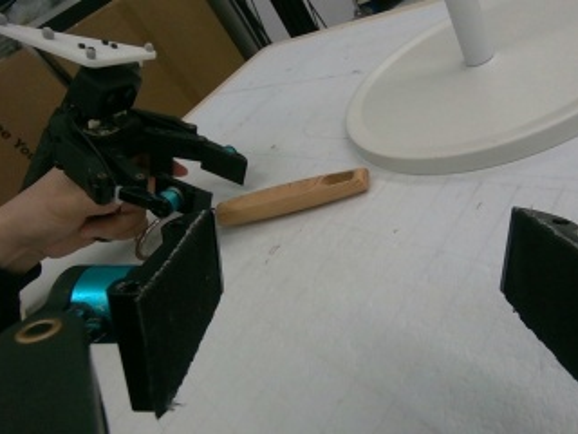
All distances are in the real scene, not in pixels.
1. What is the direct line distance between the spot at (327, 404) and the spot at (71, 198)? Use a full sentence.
Measured in 3D, the distance from the spot at (327, 404) to the spot at (71, 198) is 9.5 inches.
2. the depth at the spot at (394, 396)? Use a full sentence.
Seen from the camera, the spot at (394, 396) lies at a depth of 5.8 inches.
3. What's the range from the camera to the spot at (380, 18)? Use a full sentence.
The camera's distance to the spot at (380, 18) comes out to 18.7 inches.
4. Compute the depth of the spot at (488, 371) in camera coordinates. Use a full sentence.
Measured from the camera, the spot at (488, 371) is 5.3 inches away.
